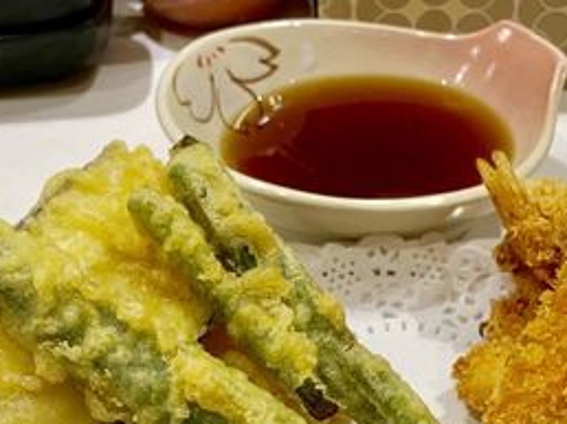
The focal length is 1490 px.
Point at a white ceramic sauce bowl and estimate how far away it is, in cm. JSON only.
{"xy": [363, 51], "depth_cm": 46.8}
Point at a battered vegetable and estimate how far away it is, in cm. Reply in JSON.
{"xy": [117, 352], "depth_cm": 33.6}
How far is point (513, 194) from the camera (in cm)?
38.4
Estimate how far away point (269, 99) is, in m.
0.459
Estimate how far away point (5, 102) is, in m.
0.487
